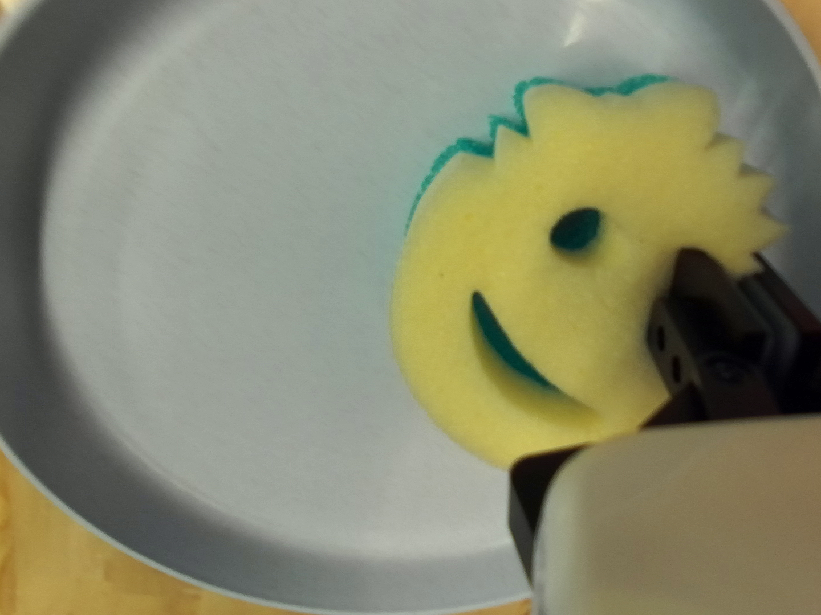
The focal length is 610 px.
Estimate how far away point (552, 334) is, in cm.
15.1
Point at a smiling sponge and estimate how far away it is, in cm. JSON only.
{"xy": [563, 208], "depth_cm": 13.8}
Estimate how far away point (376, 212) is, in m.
0.17
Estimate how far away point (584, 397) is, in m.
0.16
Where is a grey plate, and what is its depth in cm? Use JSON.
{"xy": [190, 142], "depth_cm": 15.8}
